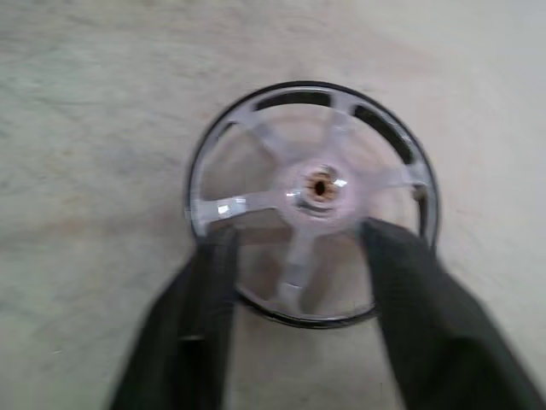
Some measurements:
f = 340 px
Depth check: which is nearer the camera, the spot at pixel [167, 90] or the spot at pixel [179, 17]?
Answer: The spot at pixel [167, 90]
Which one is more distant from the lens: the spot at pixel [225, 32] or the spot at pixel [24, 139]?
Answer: The spot at pixel [225, 32]
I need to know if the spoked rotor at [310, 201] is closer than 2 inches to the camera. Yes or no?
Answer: No
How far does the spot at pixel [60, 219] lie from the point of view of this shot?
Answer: 3.9 inches
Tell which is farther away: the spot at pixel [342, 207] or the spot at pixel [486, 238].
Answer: The spot at pixel [486, 238]
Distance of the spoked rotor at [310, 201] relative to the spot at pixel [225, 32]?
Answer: 3.8 inches
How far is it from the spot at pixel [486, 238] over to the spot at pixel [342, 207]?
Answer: 2.7 inches
